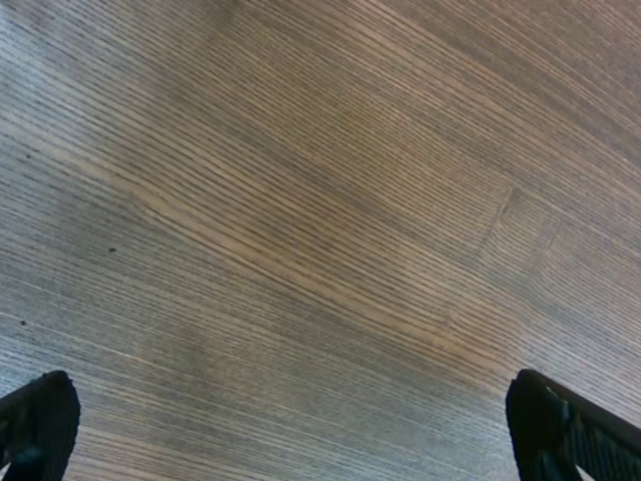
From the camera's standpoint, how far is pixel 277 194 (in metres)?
0.197

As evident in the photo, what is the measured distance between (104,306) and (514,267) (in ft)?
0.674

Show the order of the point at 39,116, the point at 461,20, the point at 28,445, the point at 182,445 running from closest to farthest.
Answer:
the point at 28,445 → the point at 39,116 → the point at 182,445 → the point at 461,20

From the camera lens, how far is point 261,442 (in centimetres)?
20.5

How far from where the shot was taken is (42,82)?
0.544 ft

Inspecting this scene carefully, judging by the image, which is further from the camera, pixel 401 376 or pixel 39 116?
pixel 401 376

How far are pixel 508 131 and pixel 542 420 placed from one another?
181mm

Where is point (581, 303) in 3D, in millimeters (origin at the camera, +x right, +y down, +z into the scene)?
(149, 36, 255)

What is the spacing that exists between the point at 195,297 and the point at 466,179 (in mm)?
146

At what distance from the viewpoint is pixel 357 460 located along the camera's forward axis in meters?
0.220

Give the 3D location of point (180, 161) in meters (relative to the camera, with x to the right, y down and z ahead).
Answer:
(-0.060, -0.034, 0.184)

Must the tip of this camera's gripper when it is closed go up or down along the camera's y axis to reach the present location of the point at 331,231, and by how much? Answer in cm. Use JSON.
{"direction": "up", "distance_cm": 3.8}

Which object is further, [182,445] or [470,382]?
[470,382]

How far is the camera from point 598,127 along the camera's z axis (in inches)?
9.76

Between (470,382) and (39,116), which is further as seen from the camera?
(470,382)

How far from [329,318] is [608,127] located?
7.50 inches

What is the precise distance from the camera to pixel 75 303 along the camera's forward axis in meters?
0.176

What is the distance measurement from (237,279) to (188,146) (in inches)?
2.46

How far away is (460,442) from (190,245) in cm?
17.8

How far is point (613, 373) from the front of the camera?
26.6 centimetres

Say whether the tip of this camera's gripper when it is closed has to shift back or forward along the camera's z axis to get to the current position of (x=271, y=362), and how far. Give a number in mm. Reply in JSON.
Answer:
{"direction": "forward", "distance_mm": 108}

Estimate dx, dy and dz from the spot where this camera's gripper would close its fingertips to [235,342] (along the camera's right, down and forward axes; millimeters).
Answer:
(-33, 13, 102)

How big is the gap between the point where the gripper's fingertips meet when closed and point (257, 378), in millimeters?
113

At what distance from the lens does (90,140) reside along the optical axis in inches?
6.80

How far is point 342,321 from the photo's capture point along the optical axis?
212mm

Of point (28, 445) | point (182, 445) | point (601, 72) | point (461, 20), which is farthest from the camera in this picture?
point (601, 72)

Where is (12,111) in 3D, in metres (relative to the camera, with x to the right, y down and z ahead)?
(-0.122, -0.051, 0.164)
